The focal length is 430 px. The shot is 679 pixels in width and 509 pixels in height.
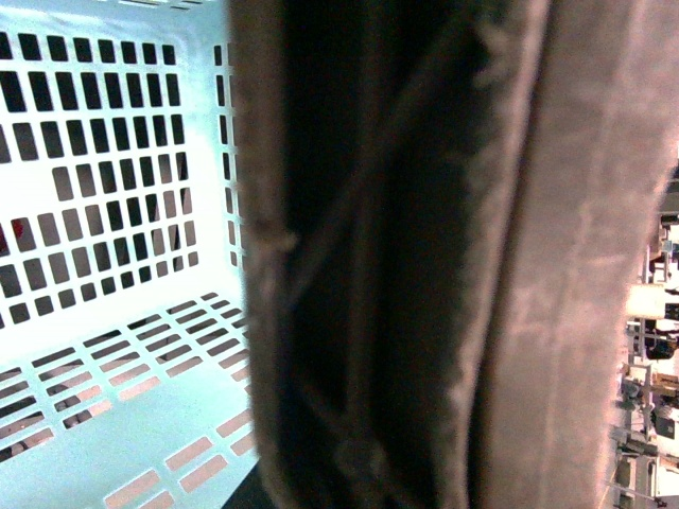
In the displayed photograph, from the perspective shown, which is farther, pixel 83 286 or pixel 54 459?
pixel 83 286

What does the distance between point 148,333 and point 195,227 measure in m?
0.088

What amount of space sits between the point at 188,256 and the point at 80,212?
8.5cm

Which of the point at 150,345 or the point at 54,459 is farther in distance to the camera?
the point at 150,345

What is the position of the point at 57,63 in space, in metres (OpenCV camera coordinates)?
(-0.161, -0.113, 0.240)

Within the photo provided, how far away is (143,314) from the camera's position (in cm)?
32.3

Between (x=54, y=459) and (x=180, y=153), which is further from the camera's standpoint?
(x=180, y=153)

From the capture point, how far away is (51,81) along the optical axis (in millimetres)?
240

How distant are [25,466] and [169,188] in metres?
0.188

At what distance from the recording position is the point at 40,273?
269mm

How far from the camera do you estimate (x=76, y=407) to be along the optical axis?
0.243 m

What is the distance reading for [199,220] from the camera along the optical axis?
333 millimetres

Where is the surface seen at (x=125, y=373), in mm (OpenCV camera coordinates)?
(-136, 72, 269)

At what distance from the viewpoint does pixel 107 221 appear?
286 millimetres

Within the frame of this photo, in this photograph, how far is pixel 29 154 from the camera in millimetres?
244

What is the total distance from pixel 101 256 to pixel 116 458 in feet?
0.454

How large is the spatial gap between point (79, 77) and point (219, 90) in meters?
0.083

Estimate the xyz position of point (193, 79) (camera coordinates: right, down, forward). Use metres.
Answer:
(-0.100, -0.124, 0.288)

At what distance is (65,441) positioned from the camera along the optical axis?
225 millimetres

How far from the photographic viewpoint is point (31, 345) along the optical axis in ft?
0.906

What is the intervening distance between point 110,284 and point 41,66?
0.144 metres
